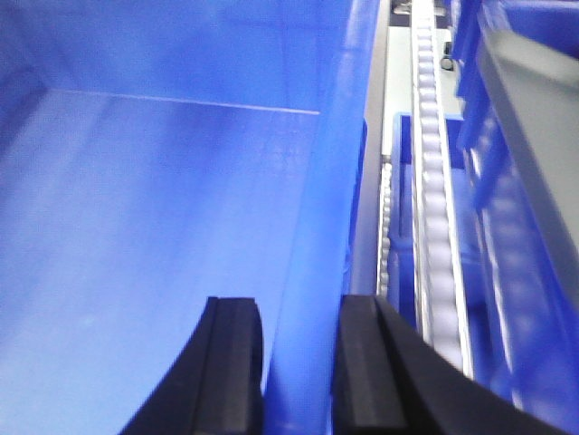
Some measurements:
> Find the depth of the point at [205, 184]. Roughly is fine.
around 35cm
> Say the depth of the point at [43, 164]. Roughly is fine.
around 37cm
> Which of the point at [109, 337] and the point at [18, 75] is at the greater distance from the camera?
the point at [18, 75]
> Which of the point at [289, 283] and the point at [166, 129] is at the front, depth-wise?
the point at [289, 283]
